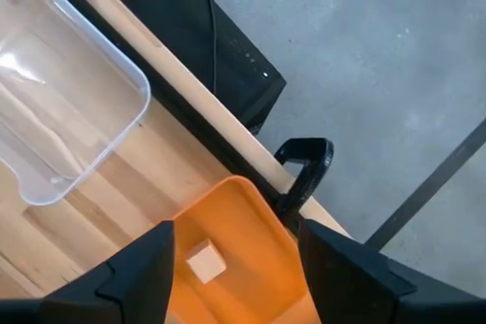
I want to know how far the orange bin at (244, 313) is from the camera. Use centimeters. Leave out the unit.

36.3

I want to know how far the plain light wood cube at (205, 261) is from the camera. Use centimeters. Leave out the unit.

33.4

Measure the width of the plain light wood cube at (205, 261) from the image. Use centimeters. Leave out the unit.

3.2

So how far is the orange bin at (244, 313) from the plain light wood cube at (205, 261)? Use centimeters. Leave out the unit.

8.6

